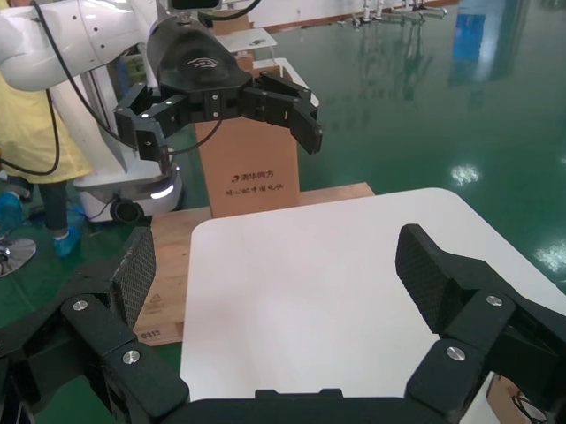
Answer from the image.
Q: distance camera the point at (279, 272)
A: 0.693 m
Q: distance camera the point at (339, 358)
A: 0.538 m
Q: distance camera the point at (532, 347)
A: 0.095 m
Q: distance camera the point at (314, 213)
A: 0.859 m
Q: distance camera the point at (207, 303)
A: 0.632 m
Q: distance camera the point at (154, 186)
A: 2.433 m
